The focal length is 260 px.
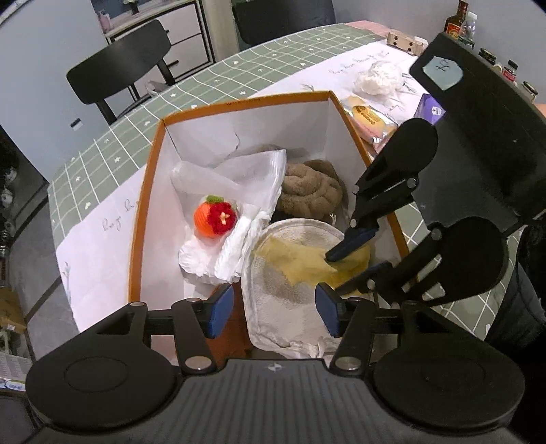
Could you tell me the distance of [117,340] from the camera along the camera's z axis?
0.064m

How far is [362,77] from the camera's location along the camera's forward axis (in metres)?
0.430

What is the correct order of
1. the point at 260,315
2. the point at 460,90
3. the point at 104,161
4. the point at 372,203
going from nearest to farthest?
the point at 460,90, the point at 372,203, the point at 260,315, the point at 104,161

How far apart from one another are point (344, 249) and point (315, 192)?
0.090 meters

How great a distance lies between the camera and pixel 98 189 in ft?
1.247

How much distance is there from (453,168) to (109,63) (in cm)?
95.2

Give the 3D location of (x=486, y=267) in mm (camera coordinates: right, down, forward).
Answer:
(111, 21, 98)

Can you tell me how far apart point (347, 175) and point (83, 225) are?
413 millimetres

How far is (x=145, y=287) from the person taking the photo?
19.1cm

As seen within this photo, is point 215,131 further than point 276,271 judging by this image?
Yes

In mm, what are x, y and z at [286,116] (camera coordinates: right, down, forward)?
(15, -135, 295)

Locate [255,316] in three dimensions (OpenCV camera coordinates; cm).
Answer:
(-1.5, 7.1, 19.9)

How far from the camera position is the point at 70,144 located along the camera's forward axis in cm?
132.9

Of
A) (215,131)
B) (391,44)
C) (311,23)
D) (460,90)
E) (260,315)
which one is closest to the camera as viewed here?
(460,90)

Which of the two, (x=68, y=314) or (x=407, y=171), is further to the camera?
(x=68, y=314)

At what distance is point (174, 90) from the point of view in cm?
51.1

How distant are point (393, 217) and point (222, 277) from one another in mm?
153

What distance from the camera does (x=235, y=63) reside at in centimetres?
55.2

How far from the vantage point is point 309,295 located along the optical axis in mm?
220

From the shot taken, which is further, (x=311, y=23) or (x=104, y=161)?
(x=311, y=23)

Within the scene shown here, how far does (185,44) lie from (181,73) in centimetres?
25.3

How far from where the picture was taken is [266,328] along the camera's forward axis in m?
0.198

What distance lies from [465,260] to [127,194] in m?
0.432
